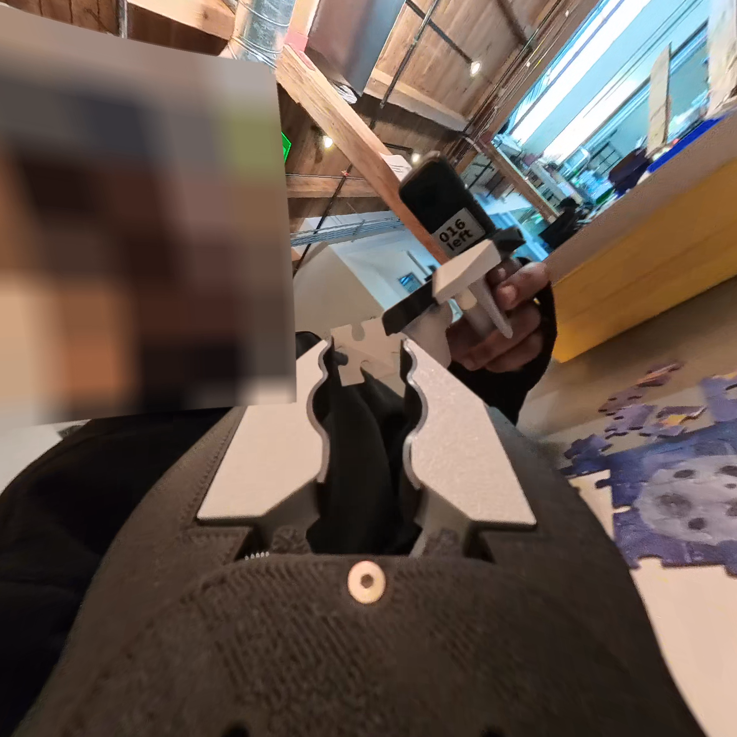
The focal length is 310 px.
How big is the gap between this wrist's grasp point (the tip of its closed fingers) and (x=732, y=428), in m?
0.220

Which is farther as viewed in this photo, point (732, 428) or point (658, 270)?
point (658, 270)

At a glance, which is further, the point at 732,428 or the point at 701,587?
the point at 732,428

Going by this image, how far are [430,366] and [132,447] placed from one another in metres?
0.322

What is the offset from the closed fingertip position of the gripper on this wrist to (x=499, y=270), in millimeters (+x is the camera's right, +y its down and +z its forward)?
(100, -60, 82)

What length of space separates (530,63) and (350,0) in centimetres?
410.8

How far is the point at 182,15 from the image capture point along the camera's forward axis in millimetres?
1645

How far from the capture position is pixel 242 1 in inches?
62.62

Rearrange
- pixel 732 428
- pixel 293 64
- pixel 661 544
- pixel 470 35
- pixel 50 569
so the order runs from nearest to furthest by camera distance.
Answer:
pixel 661 544
pixel 732 428
pixel 50 569
pixel 293 64
pixel 470 35

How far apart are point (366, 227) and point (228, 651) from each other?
17.049ft

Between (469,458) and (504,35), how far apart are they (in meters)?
6.306

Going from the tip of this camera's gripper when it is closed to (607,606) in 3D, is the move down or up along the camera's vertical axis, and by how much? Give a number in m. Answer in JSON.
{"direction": "down", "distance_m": 0.053}

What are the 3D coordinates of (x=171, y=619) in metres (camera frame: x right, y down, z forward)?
(-0.029, 0.037, 0.046)

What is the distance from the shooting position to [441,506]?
67 mm

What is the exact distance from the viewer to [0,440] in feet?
7.143

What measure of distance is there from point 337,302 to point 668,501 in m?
4.232

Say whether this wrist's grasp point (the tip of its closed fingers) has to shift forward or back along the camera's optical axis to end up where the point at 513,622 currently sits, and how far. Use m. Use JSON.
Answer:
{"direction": "back", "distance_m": 0.107}

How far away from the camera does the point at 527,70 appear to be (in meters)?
4.444

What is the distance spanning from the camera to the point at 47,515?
248 millimetres

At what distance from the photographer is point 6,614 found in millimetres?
197

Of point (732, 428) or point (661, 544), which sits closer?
point (661, 544)

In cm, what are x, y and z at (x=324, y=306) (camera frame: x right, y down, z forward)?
(-61.6, -85.7, 429.9)

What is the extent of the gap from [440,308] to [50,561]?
1.131 feet

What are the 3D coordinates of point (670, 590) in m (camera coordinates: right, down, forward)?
(0.133, 0.098, 0.136)

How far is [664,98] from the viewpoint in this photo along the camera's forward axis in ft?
5.287

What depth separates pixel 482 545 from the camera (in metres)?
0.062

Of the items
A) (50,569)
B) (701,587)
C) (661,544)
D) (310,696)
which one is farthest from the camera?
(50,569)
